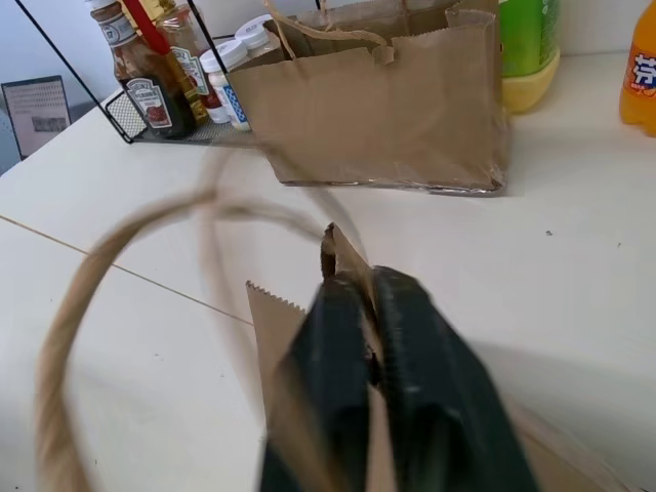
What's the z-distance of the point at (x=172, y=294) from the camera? Approx. 14.3 in
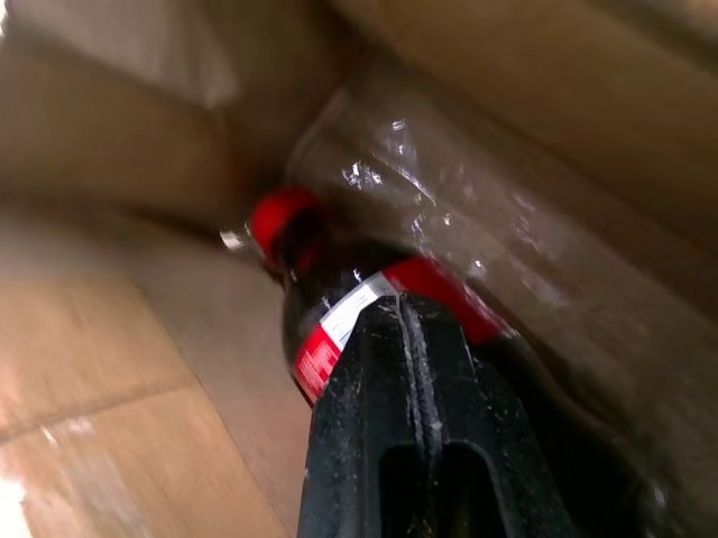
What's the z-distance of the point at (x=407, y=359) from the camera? Approx. 2.7 in
